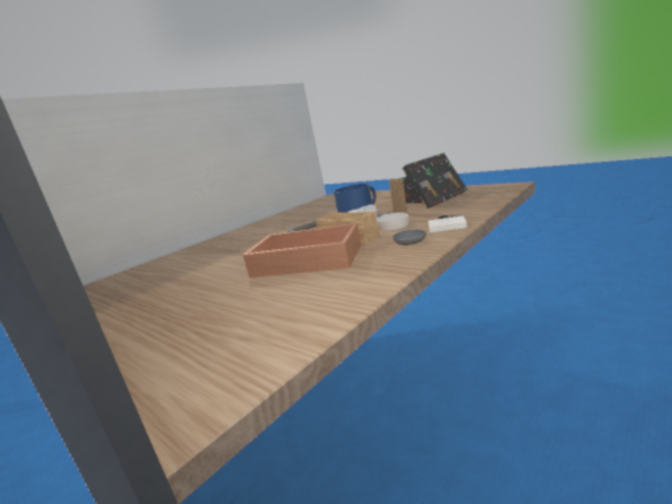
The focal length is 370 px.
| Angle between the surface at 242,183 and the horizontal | 90 degrees |
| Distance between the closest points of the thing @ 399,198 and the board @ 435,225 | 133 mm |
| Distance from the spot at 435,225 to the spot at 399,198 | 175 mm |
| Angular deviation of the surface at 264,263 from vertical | 0 degrees |
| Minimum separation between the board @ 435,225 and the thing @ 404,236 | 23 mm |
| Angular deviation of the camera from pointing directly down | 73 degrees |
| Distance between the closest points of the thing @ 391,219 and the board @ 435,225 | 50 mm |
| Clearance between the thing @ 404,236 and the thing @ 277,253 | 62 mm |
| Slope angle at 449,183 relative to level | 59 degrees |
